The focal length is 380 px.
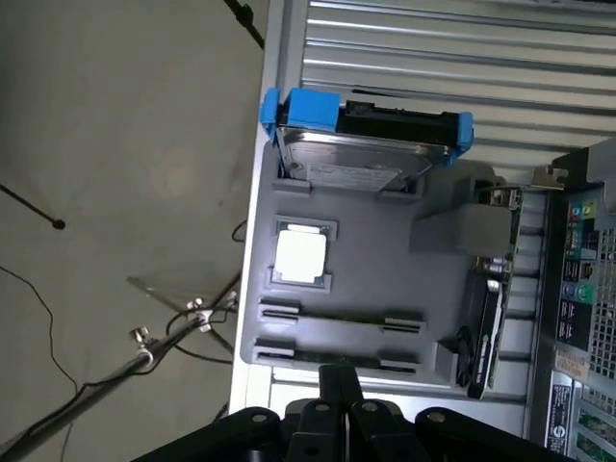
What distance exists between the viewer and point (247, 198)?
121.8 cm

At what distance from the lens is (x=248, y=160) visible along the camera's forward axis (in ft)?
4.017

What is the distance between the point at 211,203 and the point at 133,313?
0.426 meters

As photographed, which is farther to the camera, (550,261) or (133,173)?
(133,173)

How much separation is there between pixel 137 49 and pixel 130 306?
0.846 metres

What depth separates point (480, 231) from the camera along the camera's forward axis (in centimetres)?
21.1

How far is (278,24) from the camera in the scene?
36.3 centimetres

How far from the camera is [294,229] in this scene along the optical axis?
13.24 inches

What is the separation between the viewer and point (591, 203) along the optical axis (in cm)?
31.2

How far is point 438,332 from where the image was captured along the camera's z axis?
344 millimetres

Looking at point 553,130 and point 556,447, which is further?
point 553,130

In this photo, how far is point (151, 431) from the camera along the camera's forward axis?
1189 millimetres

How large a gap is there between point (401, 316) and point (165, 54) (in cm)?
125.7

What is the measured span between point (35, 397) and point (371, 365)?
131.0 centimetres

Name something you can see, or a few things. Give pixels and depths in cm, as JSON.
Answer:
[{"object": "grey tray", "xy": [385, 260], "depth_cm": 34.8}, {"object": "ram", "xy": [314, 357], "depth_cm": 33.6}]

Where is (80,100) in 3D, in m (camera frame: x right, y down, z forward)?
(-0.749, -0.446, 1.238)

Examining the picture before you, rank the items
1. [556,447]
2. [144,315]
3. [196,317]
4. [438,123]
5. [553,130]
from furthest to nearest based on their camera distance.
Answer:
[144,315] → [196,317] → [553,130] → [556,447] → [438,123]

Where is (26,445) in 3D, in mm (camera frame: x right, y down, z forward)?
(-215, 161, 288)
